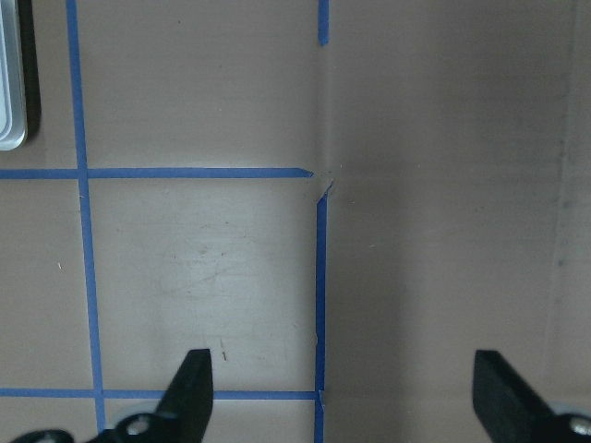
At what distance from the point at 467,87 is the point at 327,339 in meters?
0.288

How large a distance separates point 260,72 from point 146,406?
14.51 inches

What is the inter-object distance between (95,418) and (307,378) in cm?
23.3

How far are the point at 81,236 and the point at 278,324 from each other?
8.65 inches

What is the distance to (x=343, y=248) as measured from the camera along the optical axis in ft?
1.426

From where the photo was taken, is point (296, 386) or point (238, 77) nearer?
point (238, 77)

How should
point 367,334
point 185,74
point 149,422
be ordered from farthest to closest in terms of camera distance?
1. point 367,334
2. point 185,74
3. point 149,422

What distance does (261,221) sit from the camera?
43.1 centimetres

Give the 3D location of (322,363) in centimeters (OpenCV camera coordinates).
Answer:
(2.6, 14.8, 45.2)

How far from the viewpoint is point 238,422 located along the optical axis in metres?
0.461

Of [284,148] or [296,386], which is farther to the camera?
[296,386]

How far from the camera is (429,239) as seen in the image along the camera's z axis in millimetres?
433

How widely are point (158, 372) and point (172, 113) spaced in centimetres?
26.9

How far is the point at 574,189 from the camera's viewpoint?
1.393ft

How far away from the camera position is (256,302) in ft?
1.455

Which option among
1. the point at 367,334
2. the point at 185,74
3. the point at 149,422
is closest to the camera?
the point at 149,422

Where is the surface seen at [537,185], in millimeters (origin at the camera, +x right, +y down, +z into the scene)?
(238, -37, 424)

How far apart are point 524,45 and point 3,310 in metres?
0.587

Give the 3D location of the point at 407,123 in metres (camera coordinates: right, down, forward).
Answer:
(0.107, -0.098, 0.417)

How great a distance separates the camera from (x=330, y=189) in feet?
1.400

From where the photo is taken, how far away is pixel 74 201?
43.0 cm

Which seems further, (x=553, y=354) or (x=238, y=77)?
(x=553, y=354)

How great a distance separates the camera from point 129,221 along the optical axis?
17.03 inches
